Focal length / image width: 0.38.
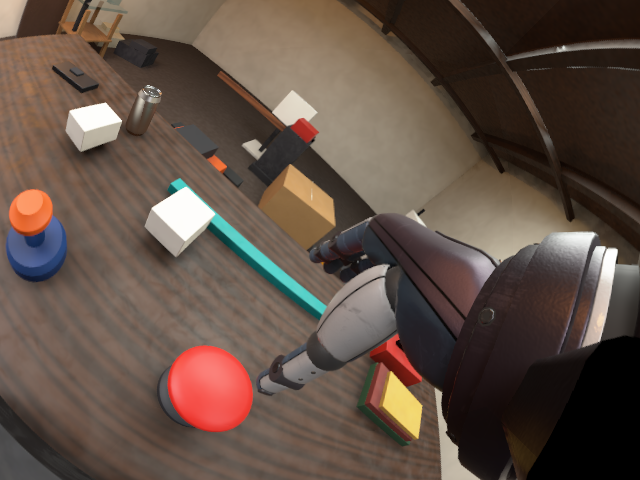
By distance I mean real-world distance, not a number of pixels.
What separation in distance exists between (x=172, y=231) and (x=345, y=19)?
4853mm

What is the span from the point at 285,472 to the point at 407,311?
42.4cm

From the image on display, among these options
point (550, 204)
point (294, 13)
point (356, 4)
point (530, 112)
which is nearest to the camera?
point (530, 112)

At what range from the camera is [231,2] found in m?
3.041

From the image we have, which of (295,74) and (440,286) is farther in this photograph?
(295,74)

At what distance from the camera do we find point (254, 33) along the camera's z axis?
342.1 centimetres

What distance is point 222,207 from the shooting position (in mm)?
563

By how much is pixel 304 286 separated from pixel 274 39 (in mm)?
4865

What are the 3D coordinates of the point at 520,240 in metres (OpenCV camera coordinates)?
(2.383, 0.006, 2.249)

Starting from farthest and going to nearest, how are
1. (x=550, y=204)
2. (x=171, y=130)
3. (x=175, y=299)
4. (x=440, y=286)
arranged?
(x=550, y=204) > (x=171, y=130) > (x=175, y=299) > (x=440, y=286)

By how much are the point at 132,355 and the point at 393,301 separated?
35.5 cm

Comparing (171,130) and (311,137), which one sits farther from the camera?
(311,137)

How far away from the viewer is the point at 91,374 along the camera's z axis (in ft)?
0.591

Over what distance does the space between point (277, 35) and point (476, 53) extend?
3.487m

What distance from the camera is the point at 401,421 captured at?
46.0 centimetres

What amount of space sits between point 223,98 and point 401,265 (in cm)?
384.7

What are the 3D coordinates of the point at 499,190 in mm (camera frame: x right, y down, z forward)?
(2795, -771, 3074)

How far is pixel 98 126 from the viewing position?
0.964 feet

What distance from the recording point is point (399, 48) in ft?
10.745

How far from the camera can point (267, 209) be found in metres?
1.919

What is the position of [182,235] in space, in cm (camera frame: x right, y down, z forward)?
(-21.5, -0.7, 34.4)

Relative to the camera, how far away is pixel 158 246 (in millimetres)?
375

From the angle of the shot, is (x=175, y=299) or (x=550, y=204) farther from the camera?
(x=550, y=204)
